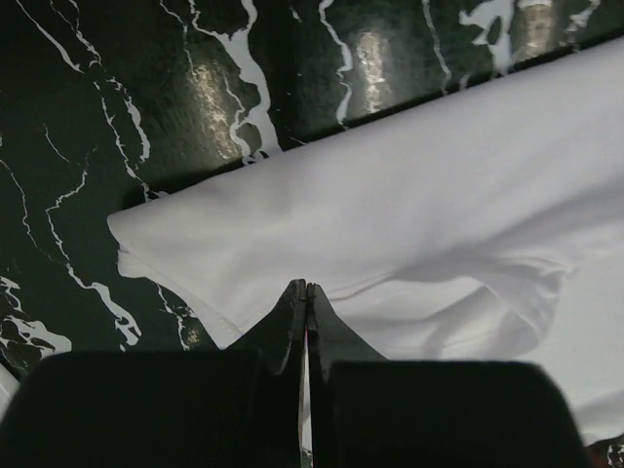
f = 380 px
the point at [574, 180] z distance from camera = 18.7 centimeters
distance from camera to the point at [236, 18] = 14.0 centimeters
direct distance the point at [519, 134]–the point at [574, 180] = 4.4 centimeters
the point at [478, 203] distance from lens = 19.1 centimeters
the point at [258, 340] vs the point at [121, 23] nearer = the point at [258, 340]
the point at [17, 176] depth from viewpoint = 17.0 centimeters
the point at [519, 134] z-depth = 17.1 centimeters
